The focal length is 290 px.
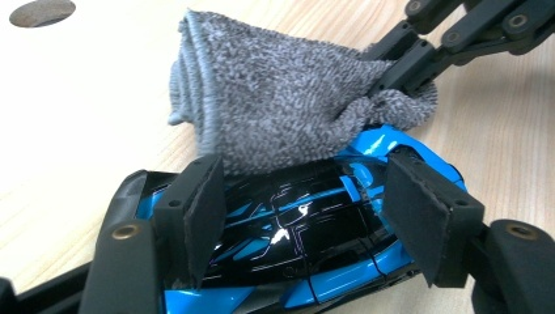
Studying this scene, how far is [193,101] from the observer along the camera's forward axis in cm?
11.6

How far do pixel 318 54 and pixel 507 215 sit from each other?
4.82 inches

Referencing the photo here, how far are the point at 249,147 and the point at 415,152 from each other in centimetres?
7.2

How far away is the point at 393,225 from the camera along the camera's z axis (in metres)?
0.09

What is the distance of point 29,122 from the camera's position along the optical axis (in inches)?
6.60

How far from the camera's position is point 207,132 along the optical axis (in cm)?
10.3

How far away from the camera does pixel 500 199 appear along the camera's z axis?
14.5 centimetres

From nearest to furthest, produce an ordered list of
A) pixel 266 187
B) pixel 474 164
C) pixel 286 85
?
pixel 266 187
pixel 286 85
pixel 474 164

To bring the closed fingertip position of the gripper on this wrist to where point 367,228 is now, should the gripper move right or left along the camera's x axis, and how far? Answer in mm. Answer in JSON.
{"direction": "right", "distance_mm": 19}

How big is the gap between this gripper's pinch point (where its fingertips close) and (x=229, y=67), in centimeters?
5.6

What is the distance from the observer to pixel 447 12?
5.94 inches

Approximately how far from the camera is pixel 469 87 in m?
0.20

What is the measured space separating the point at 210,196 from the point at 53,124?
0.15 metres

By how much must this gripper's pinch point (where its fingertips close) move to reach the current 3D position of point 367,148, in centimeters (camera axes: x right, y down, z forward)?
(2.7, -1.1, 0.4)

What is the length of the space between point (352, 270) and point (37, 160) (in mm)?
170

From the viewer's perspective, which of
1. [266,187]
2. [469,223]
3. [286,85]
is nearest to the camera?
[469,223]

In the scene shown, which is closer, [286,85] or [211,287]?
[211,287]

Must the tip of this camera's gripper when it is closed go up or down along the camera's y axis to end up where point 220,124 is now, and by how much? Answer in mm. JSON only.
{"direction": "up", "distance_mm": 19}

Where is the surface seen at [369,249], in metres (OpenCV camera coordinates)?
(0.029, 0.029, 0.089)

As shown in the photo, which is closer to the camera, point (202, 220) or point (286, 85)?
point (202, 220)

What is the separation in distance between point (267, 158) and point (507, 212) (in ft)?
0.41

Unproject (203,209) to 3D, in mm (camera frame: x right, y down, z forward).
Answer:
(-19, 14, 74)

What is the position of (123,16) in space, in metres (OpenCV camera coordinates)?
(-0.130, -0.119, 0.237)

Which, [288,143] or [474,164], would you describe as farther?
[474,164]

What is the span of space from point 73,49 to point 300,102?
0.19 metres

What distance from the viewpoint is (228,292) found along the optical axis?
8.1 centimetres

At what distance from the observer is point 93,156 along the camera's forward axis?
155 millimetres
